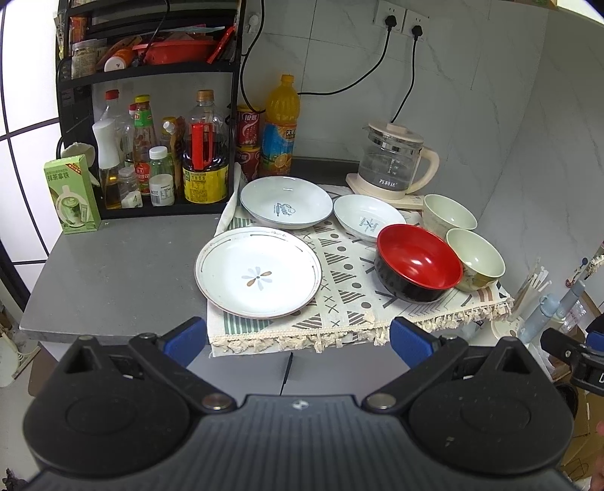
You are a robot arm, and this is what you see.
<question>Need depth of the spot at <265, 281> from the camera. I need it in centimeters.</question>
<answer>45.5 centimeters.</answer>
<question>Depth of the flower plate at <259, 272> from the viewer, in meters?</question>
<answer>0.466 meters.</answer>
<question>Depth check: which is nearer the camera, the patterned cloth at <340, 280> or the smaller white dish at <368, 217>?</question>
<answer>The patterned cloth.</answer>
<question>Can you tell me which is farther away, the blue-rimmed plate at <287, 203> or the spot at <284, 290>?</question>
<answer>The blue-rimmed plate at <287, 203>.</answer>
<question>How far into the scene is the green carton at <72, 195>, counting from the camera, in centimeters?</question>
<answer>41.7 centimeters.</answer>
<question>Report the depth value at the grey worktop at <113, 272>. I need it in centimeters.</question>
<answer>42.2 centimeters.</answer>
